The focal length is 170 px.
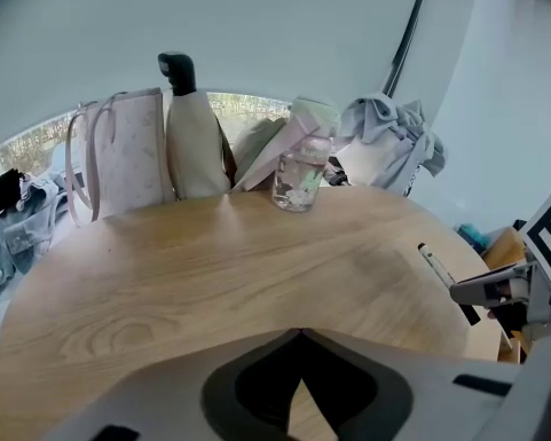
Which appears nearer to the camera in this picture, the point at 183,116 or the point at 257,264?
the point at 257,264

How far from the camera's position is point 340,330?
0.141m

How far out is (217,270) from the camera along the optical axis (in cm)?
18.5

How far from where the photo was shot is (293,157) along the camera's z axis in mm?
246

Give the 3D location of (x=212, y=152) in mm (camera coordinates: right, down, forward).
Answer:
(-109, -117, 290)

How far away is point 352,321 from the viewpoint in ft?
0.491

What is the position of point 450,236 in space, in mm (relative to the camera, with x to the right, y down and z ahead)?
(495, 29, 345)

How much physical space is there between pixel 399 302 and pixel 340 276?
0.087m

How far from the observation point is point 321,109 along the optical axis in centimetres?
20.9

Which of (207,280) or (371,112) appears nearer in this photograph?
(207,280)

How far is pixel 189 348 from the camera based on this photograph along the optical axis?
11.5 cm

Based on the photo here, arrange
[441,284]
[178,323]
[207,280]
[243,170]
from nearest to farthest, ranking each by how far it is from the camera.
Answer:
[178,323], [207,280], [441,284], [243,170]

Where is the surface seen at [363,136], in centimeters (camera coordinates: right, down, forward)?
(29.6, -30.1, 53.2)

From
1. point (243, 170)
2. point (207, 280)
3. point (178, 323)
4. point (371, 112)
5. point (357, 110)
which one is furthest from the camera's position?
point (357, 110)

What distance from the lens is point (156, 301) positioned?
0.472 ft

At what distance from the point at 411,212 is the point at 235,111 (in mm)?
1811

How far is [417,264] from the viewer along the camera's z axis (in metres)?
0.235

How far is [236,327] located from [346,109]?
706 mm

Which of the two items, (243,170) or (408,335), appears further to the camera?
(243,170)

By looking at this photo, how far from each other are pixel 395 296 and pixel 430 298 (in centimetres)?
7.0

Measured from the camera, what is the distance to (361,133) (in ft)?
1.788

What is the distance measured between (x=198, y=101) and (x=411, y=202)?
62.6 centimetres

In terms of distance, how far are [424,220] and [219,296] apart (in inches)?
21.08
